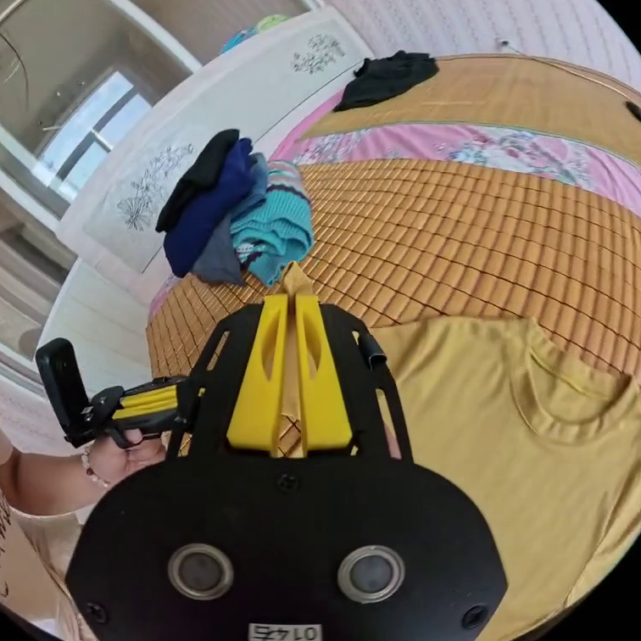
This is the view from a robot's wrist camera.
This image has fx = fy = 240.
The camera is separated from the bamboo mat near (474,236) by 34.8 cm.
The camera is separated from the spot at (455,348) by 30.3 cm.
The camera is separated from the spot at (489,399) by 25.3 cm.
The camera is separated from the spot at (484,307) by 30.1 cm.
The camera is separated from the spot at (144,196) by 79.9 cm.
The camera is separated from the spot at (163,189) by 83.3 cm.
